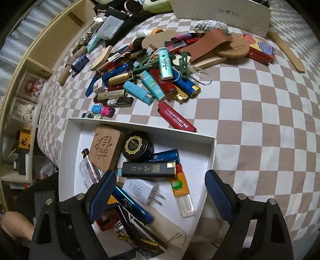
### Report the point-to-point distance between the checked brown-and-white bedsheet located at (250, 124) and pixel (144, 187).
1. 0.398 m
2. 0.086 m
3. 0.185 m
3

### Camera-to-checked brown-and-white bedsheet located at (250, 124) range?
1. 0.154 m
2. 0.230 m
1

### Find the depth of pixel (154, 219).
1. 0.231 m
2. 0.331 m
3. 0.161 m
3

